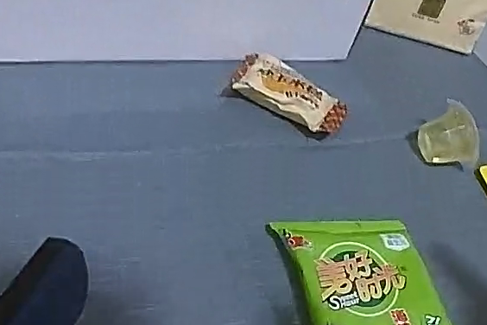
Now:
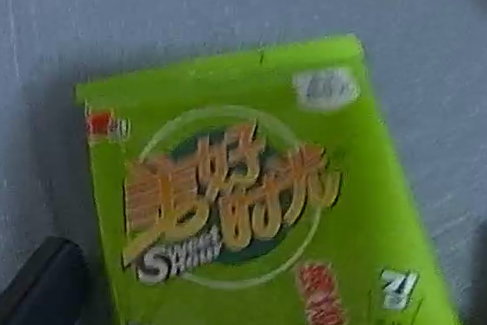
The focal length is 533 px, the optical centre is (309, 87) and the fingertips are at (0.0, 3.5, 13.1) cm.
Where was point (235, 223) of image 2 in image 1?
[363, 291]
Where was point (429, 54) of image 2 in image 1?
[433, 233]
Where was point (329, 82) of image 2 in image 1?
[396, 239]
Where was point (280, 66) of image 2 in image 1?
[372, 229]
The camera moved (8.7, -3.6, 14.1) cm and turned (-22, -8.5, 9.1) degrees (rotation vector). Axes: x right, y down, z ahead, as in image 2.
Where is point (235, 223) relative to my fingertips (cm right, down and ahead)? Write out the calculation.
In image 1: (363, 291)
Lens distortion: noticeable, but triangulation still works here
With the camera's turn undone = (363, 291) rotated by (22, 8.5, -9.1) degrees = (454, 63)
Parallax in x = 454 - 235 = 219 px
Pixels from centre = 454 - 309 = 145 px
Depth = (focal length × move right - pixels from centre × move ahead) / parallax = (533 × 8.7 - 145 × 14.1) / 219 = (4637.1 - 2044.5) / 219 = 2592.6 / 219 = 11.8 cm
Right of the camera = (x - centre x) × depth / focal length = (235 - 309) × 11.8 / 533 = -1.6 cm
Down from the camera = (y - centre y) × depth / focal length = (223 - 87) × 11.8 / 533 = 3.0 cm
Offset = (right, down, depth) - fingertips = (-1.6, 3.0, 11.8) - (0.0, 3.5, 13.1) = (-1.6, -0.5, -1.3) cm
Would the fingertips close on that exact spot? yes
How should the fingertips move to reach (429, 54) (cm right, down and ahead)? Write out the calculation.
In image 1: (433, 233)
Lens distortion: small
With the camera's turn undone = (433, 233) rotated by (22, 8.5, -9.1) degrees = (523, -1)
Parallax in x = 523 - 429 = 94 px
Pixels from centre = 523 - 309 = 214 px
Depth = (focal length × move right - pixels from centre × move ahead) / parallax = (533 × 8.7 - 214 × 14.1) / 94 = (4637.1 - 3017.4) / 94 = 1619.7 / 94 = 17.2 cm
Right of the camera = (x - centre x) × depth / focal length = (429 - 309) × 17.2 / 533 = 3.9 cm
Down from the camera = (y - centre y) × depth / focal length = (54 - 87) × 17.2 / 533 = -1.1 cm
Offset = (right, down, depth) - fingertips = (3.9, -1.1, 17.2) - (0.0, 3.5, 13.1) = (3.9, -4.6, 4.1) cm
Would the fingertips close on that exact spot? no
